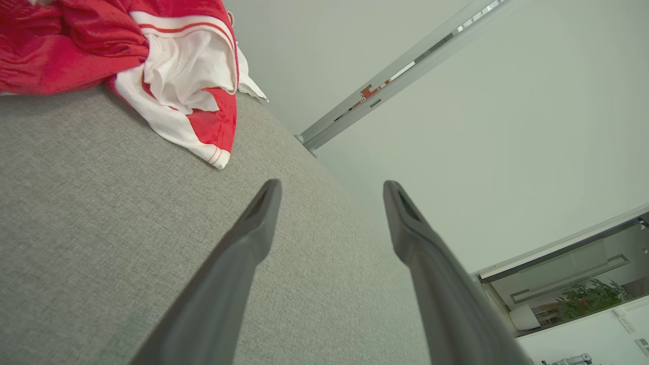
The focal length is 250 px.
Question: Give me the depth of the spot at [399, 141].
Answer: 78 centimeters.

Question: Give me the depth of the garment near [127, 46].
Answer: 20 centimeters.

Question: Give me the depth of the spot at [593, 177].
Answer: 81 centimeters.

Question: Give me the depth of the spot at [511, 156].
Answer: 79 centimeters.

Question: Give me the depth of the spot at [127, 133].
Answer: 20 centimeters.

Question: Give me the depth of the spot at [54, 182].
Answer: 15 centimeters.

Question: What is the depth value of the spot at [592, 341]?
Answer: 250 centimeters.

